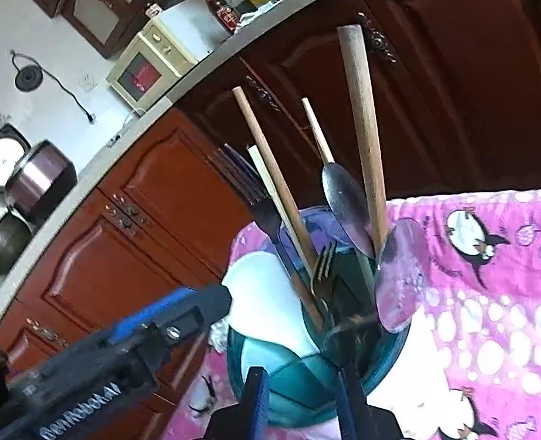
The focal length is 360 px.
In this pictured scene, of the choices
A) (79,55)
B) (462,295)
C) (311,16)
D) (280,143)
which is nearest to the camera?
(462,295)

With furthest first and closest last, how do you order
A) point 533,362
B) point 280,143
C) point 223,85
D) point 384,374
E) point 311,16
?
point 280,143, point 223,85, point 311,16, point 533,362, point 384,374

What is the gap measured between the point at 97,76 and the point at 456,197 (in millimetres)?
1840

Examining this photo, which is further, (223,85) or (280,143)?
(280,143)

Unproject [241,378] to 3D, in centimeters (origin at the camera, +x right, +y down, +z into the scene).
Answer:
(-1.8, 9.5, 20.3)

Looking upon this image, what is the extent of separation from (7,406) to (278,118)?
1102 millimetres

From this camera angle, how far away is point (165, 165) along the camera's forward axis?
48.65 inches

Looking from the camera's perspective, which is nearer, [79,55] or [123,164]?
[123,164]

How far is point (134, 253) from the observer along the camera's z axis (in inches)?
44.44

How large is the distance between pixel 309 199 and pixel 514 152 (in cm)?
76.2

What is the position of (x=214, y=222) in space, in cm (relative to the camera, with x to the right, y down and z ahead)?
(-20.7, 0.5, 134.4)

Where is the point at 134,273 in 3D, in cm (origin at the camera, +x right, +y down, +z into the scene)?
(-44.5, 16.2, 111.9)

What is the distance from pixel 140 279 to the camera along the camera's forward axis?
3.709ft

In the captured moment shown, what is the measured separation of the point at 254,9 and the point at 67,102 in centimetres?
99.5

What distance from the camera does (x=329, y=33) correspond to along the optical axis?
812 millimetres

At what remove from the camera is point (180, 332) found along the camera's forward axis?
0.508 ft

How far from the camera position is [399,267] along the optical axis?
0.358ft

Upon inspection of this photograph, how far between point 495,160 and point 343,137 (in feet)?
1.46

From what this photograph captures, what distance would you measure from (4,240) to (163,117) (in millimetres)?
703

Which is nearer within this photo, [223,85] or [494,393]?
[494,393]

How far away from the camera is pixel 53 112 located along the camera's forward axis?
57.32 inches

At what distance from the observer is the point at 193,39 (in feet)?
4.42

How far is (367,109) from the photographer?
0.441 feet
